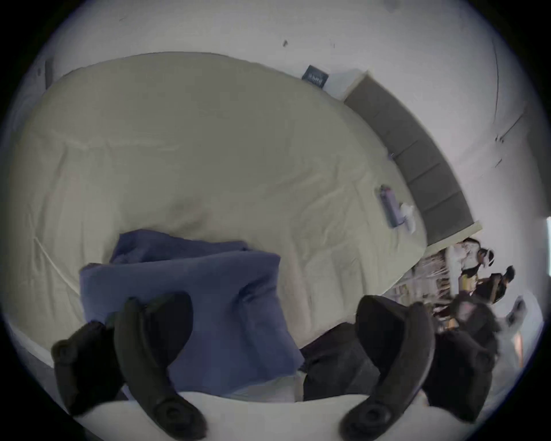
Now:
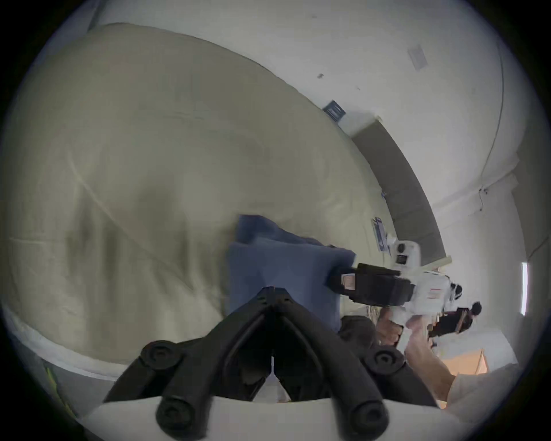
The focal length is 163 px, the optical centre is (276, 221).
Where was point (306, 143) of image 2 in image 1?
[257, 115]
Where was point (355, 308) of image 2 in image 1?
[346, 316]
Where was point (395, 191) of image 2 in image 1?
[403, 150]
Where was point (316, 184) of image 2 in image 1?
[263, 160]
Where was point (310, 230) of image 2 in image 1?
[241, 227]
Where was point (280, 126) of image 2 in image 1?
[215, 108]
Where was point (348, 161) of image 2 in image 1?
[334, 124]
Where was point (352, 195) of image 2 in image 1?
[338, 163]
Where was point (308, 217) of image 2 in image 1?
[240, 209]
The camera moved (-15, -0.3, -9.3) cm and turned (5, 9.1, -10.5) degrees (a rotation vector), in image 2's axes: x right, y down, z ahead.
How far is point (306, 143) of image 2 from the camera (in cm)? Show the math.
Match in image 1: (257, 115)
Lens distortion: too large to triangulate
Depth by eye ≈ 45.9 cm
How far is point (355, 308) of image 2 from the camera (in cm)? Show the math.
Match in image 1: (346, 316)
Lens distortion: too large to triangulate
Depth by eye ≈ 34.9 cm
